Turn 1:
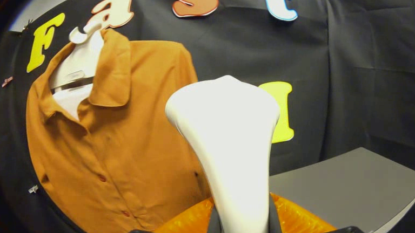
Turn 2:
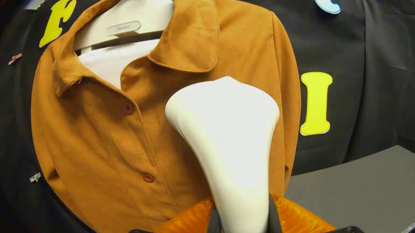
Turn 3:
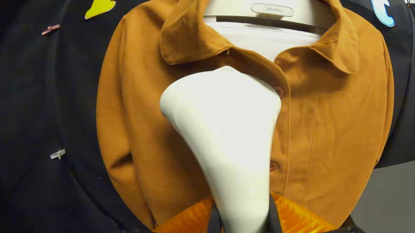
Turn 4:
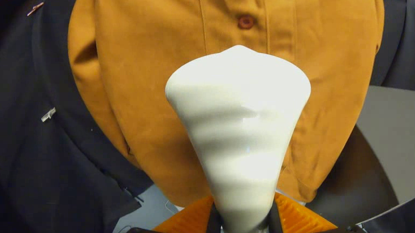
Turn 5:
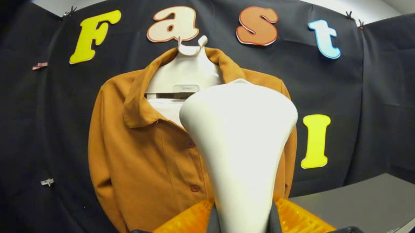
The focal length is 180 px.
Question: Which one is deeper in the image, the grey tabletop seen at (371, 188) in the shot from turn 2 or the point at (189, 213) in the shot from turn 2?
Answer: The grey tabletop seen at (371, 188) in the shot from turn 2 is the farther one.

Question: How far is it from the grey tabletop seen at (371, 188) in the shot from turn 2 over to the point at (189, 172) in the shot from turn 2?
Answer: 37.3 centimeters or so.

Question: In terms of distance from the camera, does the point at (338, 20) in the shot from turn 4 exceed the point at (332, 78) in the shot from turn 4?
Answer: no

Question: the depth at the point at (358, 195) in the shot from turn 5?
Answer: I'd say 32.7 centimeters.

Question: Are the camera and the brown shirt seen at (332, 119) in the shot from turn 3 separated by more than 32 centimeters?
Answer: no

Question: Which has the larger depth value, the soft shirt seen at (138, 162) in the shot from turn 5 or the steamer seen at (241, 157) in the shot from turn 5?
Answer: I think the soft shirt.

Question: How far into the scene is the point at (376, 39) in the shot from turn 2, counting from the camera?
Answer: Depth: 52.8 centimeters.

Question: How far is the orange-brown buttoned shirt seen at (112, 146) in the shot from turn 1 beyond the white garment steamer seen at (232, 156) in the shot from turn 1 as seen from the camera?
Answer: Looks like 14.8 centimeters.

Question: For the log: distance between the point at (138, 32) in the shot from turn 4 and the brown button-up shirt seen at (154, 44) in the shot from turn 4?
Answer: They're about 2.3 centimeters apart.

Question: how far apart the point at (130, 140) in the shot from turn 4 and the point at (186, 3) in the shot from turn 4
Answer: It's about 20.5 centimeters.

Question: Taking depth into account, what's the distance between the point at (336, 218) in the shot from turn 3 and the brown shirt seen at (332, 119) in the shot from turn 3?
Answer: They're about 22.0 centimeters apart.

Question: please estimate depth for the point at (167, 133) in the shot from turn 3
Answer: Maybe 19.1 centimeters.

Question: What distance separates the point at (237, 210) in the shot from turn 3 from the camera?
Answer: Approximately 9.9 centimeters.

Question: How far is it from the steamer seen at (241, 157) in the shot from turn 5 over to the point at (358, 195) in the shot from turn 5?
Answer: Close to 52.4 centimeters.

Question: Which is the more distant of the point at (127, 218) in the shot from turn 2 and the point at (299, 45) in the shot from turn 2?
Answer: The point at (299, 45) in the shot from turn 2 is further.

